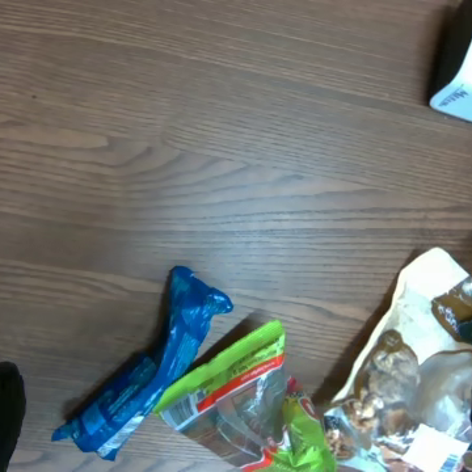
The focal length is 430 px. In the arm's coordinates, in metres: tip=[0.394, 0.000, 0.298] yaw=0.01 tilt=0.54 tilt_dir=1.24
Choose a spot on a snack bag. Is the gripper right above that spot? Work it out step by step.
Snack bag: at (235, 405)
Going straight down, the gripper lands at: (179, 291)
Error right in the picture ≈ 0.045 m
Error up in the picture ≈ -0.090 m
Picture right, in the arm's axes = (cos(yaw), sin(yaw)) = (cos(0.01), sin(0.01)) = (1.000, 0.010)
Picture up, in the arm's axes = (-sin(yaw), cos(yaw)) = (-0.010, 1.000)
Move = error right × picture right + error up × picture up = 0.045 × (1.000, 0.010) + (-0.090) × (-0.010, 1.000) = (0.046, -0.090) m
New position = tip + move = (0.394, 0.000) + (0.046, -0.090) = (0.440, -0.090) m
Length of the move = √(0.046² + (-0.090)²) = 0.101 m
Lined up (within 0.02 m)? 0.101 ≥ 0.02, so no
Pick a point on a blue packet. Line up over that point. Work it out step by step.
Blue packet: at (101, 426)
Going straight down, the gripper lands at: (179, 291)
Error right in the picture ≈ -0.061 m
Error up in the picture ≈ -0.107 m
Picture right, in the arm's axes = (cos(yaw), sin(yaw)) = (cos(0.01), sin(0.01)) = (1.000, 0.010)
Picture up, in the arm's axes = (-sin(yaw), cos(yaw)) = (-0.010, 1.000)
Move = error right × picture right + error up × picture up = -0.061 × (1.000, 0.010) + (-0.107) × (-0.010, 1.000) = (-0.060, -0.108) m
New position = tip + move = (0.394, 0.000) + (-0.060, -0.108) = (0.334, -0.108) m
Length of the move = √((-0.060)² + (-0.108)²) = 0.124 m
Lined up to begin with (within 0.02 m)? 0.124 ≥ 0.02, so no
